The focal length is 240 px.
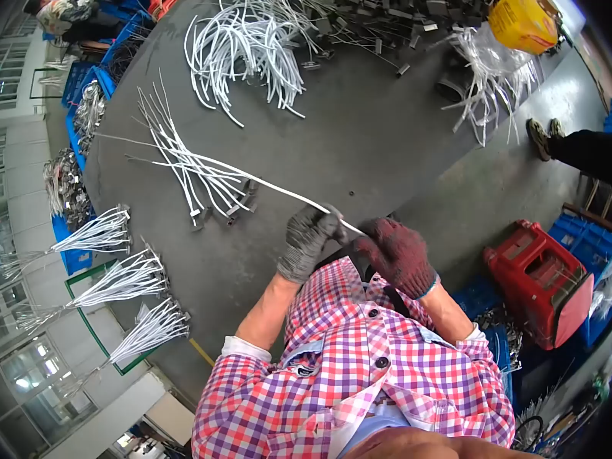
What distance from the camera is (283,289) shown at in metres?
0.35

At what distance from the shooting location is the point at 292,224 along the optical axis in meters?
0.35

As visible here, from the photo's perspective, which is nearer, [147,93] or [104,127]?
[147,93]

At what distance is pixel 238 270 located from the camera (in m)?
0.60

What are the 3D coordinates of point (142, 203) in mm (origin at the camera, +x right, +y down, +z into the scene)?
(-540, -87, 641)

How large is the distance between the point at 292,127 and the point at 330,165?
4.58 inches

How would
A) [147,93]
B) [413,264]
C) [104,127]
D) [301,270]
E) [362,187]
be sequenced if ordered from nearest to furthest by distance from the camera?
[413,264]
[301,270]
[362,187]
[147,93]
[104,127]

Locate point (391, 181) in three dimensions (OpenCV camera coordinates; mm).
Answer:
(174, -95, 445)

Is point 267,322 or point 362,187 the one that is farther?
point 362,187

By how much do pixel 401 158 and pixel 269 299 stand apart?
362 mm

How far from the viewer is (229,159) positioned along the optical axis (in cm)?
52.9

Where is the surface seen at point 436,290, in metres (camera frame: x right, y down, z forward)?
(0.196, 0.090, 0.304)

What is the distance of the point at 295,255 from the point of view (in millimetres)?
336

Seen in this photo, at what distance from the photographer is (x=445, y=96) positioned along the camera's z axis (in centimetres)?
35.8

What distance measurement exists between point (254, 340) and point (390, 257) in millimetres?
251

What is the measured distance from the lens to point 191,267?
2.097ft

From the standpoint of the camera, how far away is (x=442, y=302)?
29.9cm

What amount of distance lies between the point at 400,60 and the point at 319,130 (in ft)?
0.77

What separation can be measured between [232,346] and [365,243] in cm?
27.0

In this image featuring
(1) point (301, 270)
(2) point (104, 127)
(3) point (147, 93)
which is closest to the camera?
(1) point (301, 270)

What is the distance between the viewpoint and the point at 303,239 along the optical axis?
0.33m

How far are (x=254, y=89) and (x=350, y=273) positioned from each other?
457mm

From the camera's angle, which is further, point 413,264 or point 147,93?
point 147,93
